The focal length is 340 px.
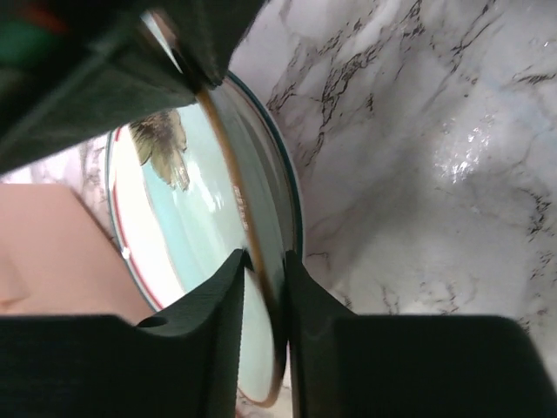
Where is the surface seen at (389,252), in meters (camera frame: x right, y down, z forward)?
(0.055, 0.020, 0.171)

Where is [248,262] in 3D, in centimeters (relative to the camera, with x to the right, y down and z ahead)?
(-1.3, 2.0, 13.7)

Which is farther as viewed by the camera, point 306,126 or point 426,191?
point 306,126

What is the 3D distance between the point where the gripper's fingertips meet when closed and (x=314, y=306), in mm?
67

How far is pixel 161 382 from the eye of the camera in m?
0.049

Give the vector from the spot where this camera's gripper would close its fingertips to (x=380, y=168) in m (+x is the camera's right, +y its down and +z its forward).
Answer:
(0.055, -0.040, 0.016)

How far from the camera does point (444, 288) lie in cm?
15.8

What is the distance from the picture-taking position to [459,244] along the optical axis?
0.150 m

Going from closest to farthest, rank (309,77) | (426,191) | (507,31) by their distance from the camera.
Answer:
1. (507,31)
2. (426,191)
3. (309,77)

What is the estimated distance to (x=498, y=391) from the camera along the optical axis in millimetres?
29

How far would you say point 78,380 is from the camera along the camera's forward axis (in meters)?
0.031

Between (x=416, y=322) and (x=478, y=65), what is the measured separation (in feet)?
0.452

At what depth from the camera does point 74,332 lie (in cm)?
3.3

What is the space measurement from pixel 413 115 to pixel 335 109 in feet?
0.130

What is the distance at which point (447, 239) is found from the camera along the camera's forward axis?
0.153m

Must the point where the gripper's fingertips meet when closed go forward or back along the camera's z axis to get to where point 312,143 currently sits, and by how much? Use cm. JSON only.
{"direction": "forward", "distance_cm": 3.7}

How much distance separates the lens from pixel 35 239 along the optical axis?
29.7 cm

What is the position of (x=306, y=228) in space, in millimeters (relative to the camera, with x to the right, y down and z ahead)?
(15, 9, 199)

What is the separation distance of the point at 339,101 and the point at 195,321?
0.445ft

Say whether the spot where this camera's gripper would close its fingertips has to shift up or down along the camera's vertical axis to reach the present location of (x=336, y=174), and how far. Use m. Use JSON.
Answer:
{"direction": "up", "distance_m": 0.039}

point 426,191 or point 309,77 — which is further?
point 309,77

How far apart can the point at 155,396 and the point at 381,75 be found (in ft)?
0.509

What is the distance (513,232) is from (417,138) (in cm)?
5.5

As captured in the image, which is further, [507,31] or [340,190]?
[340,190]

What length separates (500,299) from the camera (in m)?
0.144

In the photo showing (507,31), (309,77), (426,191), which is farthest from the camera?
(309,77)

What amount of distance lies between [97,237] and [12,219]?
2.80 inches
